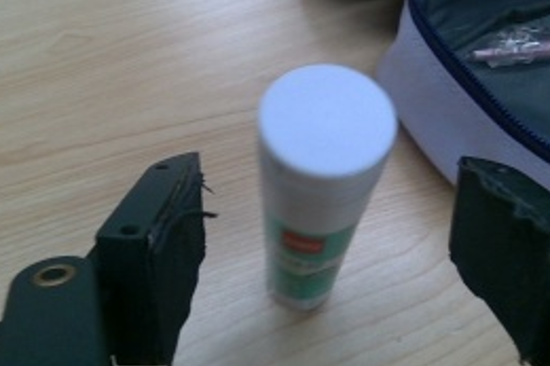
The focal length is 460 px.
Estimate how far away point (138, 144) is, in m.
0.193
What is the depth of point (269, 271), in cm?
14.5
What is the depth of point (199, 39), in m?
0.223
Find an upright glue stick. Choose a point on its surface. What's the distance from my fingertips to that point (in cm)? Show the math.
Where the fingertips would meet: at (325, 208), depth: about 11.2 cm
Upright glue stick: at (322, 183), depth: about 8.5 cm
Forward = object depth - fingertip depth = 8.5 - 11.2 = -2.7 cm
Right of the fingertips: about -0.3 cm
Down from the fingertips: about -0.6 cm
Total distance = sqrt(forward^2 + right^2 + down^2) = sqrt((-2.7)^2 + (-0.3)^2 + (-0.6)^2) = 2.8 cm
